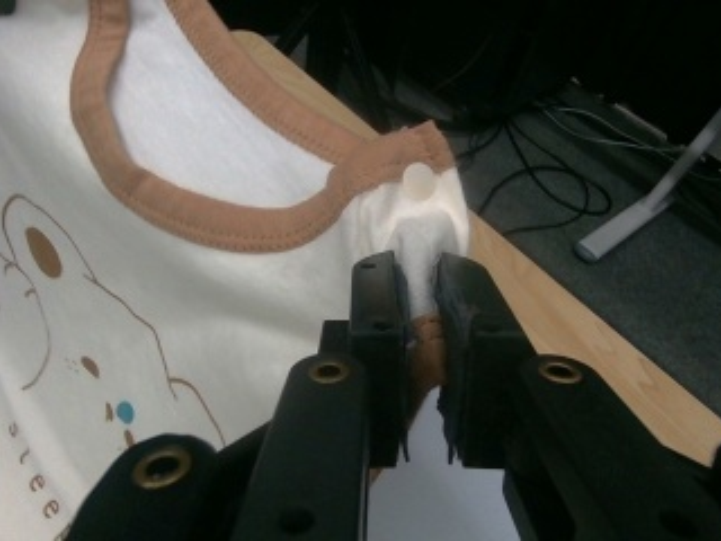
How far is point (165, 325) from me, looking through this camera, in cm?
16.0 cm
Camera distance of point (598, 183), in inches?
62.8 in
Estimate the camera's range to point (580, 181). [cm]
158.2 cm
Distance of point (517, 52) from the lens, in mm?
1465 mm
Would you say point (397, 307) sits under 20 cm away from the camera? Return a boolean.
true
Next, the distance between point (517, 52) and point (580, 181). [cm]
45.5 cm
